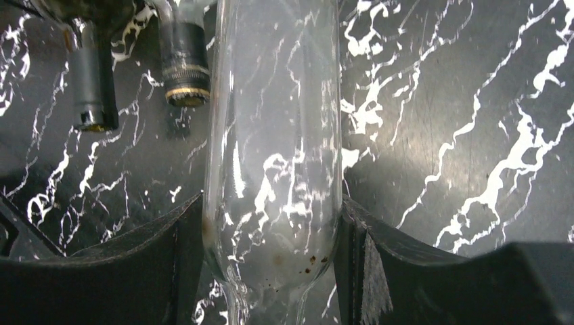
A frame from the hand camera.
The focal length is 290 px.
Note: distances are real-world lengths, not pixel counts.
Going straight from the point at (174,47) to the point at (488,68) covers 20.4 cm.
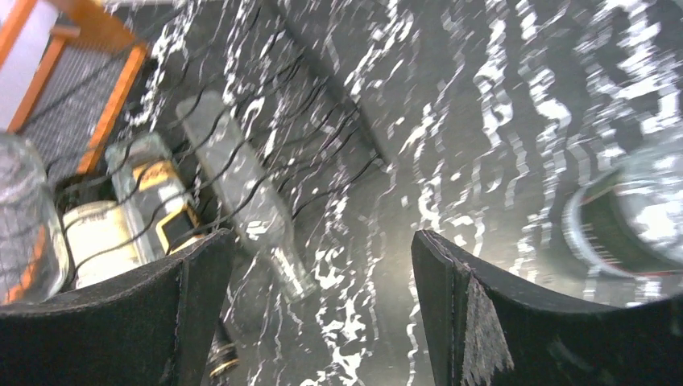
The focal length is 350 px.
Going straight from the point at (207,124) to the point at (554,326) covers 47.8 cm.
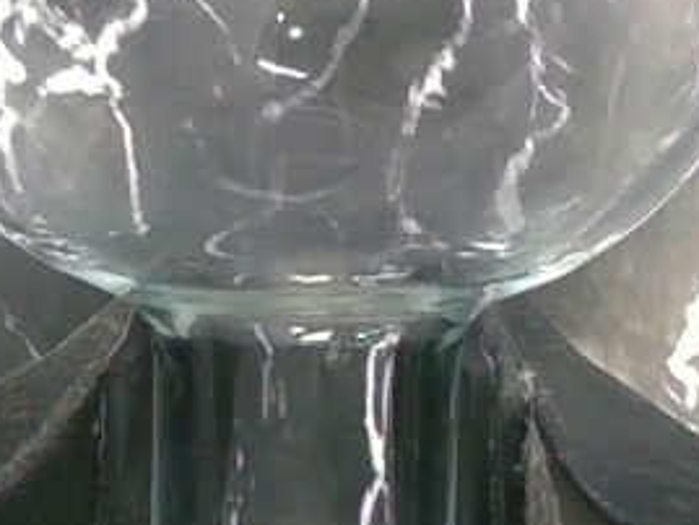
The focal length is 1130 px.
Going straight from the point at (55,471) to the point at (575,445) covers 3.9 cm.
